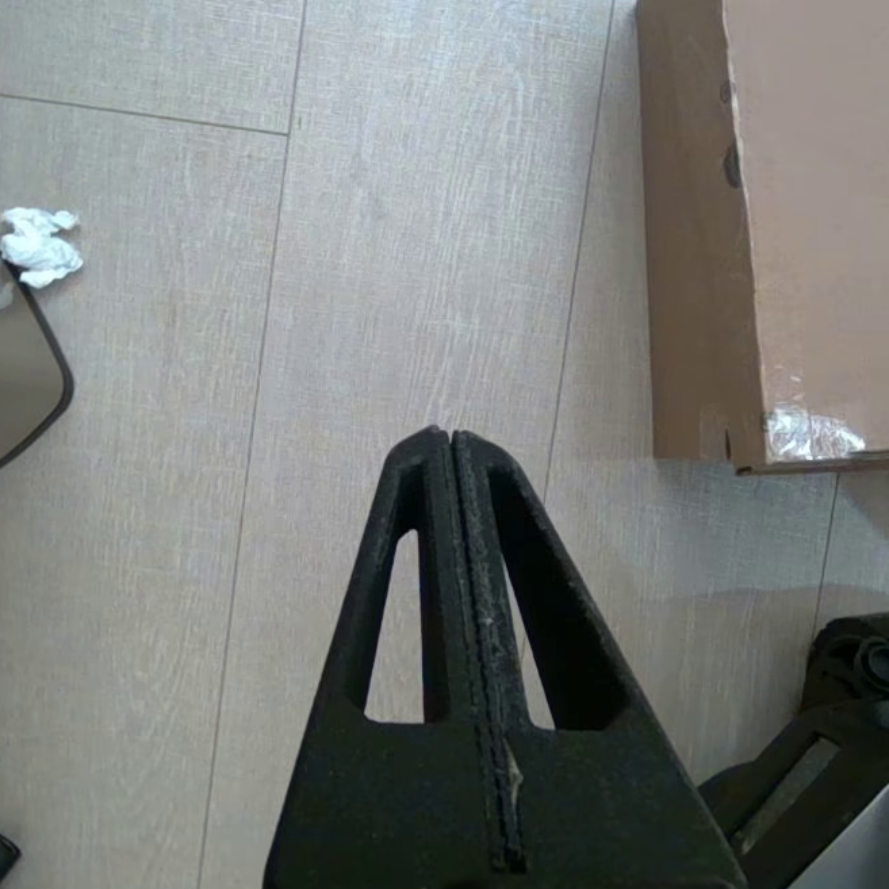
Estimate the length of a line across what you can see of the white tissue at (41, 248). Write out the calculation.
Real size ≈ 5.3 cm
Opposite edges: (41, 210), (41, 287)
Size in pixels = 287 - 210 = 77 px
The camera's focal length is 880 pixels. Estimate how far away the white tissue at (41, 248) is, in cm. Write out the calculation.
Distance from the camera = focal length × real size / size in pixels = 880 × 5.3 / 77 = 60.6 cm
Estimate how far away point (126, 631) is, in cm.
65.7
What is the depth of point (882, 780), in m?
0.39
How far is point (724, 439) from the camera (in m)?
0.51
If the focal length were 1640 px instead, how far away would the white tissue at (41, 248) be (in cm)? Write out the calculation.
Distance from the camera = focal length × real size / size in pixels = 1640 × 5.3 / 77 = 112.9 cm
